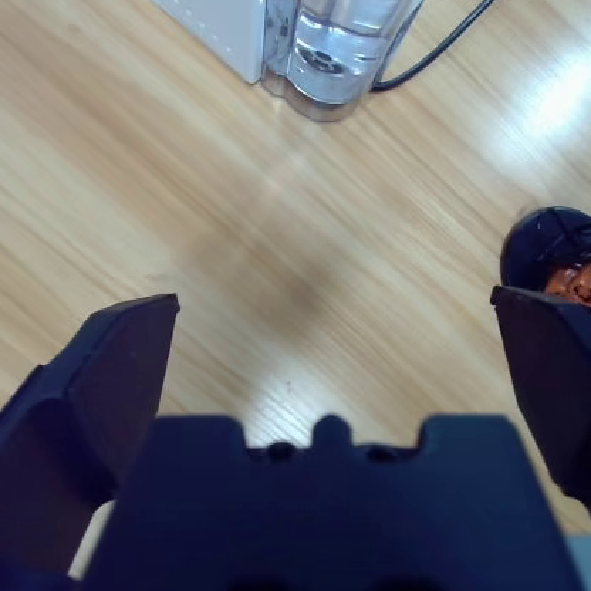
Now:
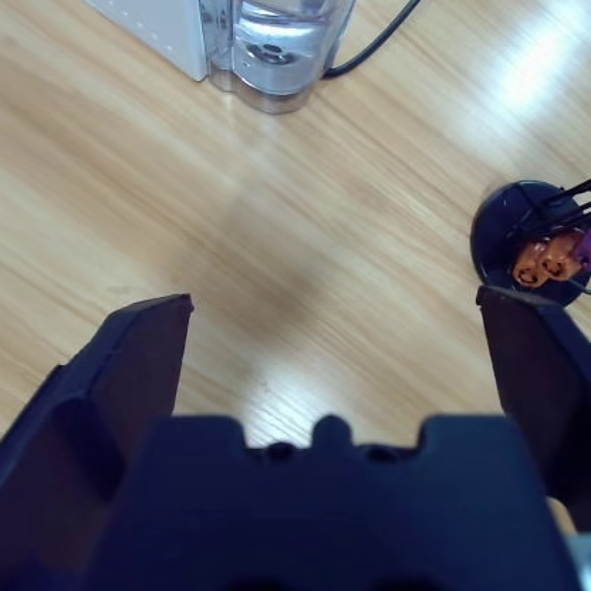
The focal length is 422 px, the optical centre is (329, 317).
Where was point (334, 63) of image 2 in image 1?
[382, 78]
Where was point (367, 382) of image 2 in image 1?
[388, 391]
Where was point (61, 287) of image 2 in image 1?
[100, 270]
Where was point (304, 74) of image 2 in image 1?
[353, 86]
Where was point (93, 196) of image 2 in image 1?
[139, 185]
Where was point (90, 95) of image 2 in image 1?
[145, 88]
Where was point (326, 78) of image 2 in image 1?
[373, 92]
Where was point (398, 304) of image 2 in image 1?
[425, 317]
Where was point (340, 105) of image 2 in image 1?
[384, 119]
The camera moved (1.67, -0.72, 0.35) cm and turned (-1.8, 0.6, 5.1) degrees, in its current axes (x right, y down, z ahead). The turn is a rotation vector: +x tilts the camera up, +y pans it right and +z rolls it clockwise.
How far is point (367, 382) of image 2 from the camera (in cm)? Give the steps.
In image 1: (388, 391)
Lens distortion: small
Without the rotation = (388, 391) rotated by (1.8, -0.6, -5.1) degrees = (389, 372)
Parallax in x = 389 - 367 = 22 px
Pixels from centre = 389 - 329 = 60 px
Depth = (focal length * move right - pixels from centre * move ahead) / parallax = (422 * 1.67 - 60 * 0.35) / 22 = (704.74 - 21) / 22 = 683.74 / 22 = 31.1 cm
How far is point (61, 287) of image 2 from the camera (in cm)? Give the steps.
In image 1: (100, 270)
Lens distortion: small
Without the rotation = (100, 270) rotated by (1.8, -0.6, -5.1) degrees = (90, 277)
Parallax in x = 90 - 61 = 29 px
Pixels from centre = 90 - 329 = -239 px
Depth = (focal length * move right - pixels from centre * move ahead) / parallax = (422 * 1.67 - (-239) * 0.35) / 29 = (704.74 - (-83.65)) / 29 = 788.39 / 29 = 27.2 cm
